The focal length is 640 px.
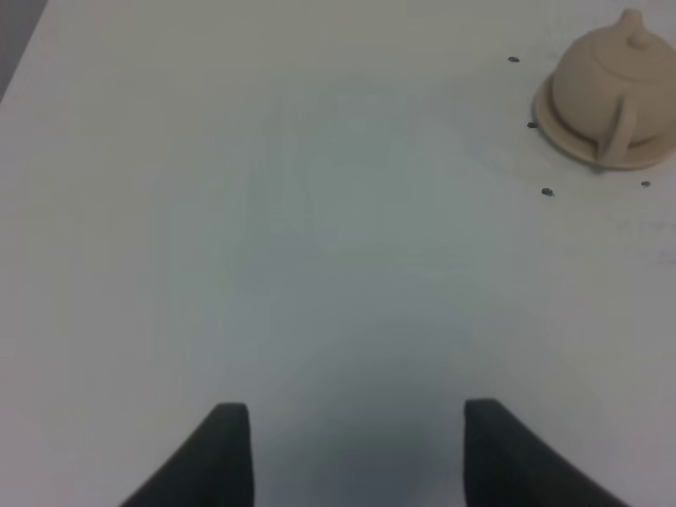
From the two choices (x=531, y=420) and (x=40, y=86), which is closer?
(x=531, y=420)

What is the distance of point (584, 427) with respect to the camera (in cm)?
35.6

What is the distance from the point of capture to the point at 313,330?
38.6cm

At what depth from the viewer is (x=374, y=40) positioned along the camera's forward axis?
20.65 inches

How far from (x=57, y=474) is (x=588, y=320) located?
311mm

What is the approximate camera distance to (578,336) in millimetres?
383

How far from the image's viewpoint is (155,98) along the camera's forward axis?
0.488 meters

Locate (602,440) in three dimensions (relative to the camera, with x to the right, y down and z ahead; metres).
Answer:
(0.141, 0.100, 0.352)

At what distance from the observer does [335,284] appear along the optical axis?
15.81 inches

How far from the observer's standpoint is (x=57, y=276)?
0.404 m

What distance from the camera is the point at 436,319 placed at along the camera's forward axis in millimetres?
390

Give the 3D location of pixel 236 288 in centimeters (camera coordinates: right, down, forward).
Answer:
(-6.7, 1.9, 40.0)

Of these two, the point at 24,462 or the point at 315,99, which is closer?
the point at 24,462

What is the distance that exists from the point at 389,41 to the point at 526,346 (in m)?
0.280

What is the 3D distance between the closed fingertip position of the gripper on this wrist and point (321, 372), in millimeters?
251

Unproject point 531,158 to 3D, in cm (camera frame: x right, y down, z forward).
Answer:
(13.3, -7.0, 45.4)

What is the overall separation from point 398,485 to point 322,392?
2.56 inches

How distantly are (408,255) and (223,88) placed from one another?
203mm

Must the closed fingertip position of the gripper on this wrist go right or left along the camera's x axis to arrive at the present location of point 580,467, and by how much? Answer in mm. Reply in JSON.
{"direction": "right", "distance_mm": 122}

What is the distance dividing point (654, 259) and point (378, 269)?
17.5 centimetres

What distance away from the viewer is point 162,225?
1.394 ft

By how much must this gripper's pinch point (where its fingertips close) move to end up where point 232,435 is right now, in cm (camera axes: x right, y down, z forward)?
(-2.2, -0.1, -1.8)

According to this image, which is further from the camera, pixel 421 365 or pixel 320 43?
pixel 320 43

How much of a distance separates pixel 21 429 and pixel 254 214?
0.185 metres

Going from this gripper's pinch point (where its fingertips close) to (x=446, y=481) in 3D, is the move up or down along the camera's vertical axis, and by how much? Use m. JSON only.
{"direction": "down", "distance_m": 0.088}
